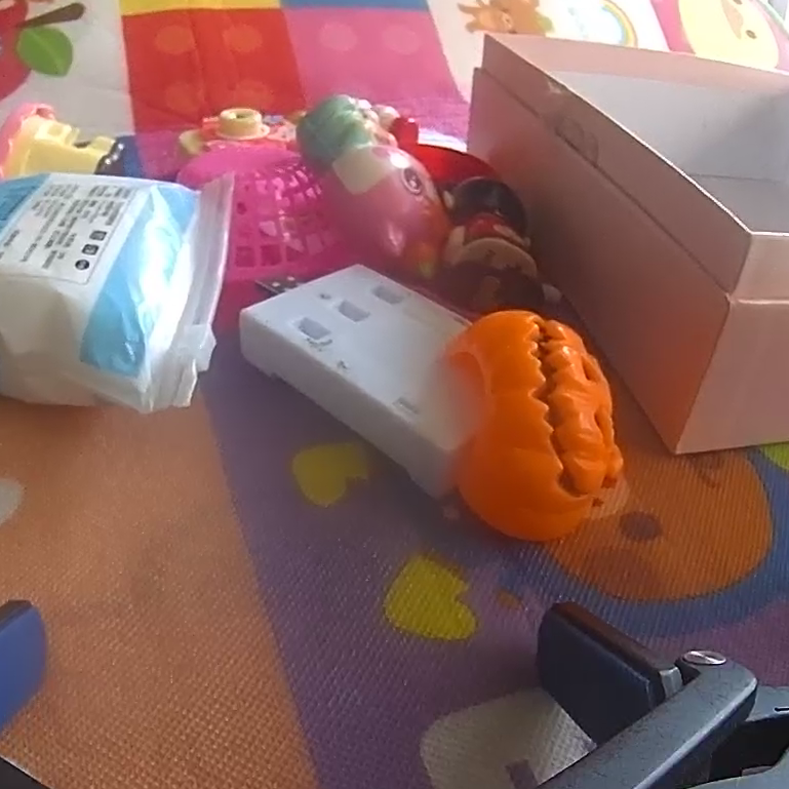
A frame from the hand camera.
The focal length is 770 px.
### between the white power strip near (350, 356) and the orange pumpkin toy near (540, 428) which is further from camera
The white power strip

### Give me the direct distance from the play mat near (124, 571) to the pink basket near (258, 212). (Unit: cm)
Approx. 13.1 centimeters

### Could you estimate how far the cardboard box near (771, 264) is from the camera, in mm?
Approx. 158 millimeters

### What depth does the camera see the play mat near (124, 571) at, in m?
Approx. 0.171 meters

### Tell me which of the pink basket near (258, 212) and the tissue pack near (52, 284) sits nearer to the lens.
The tissue pack

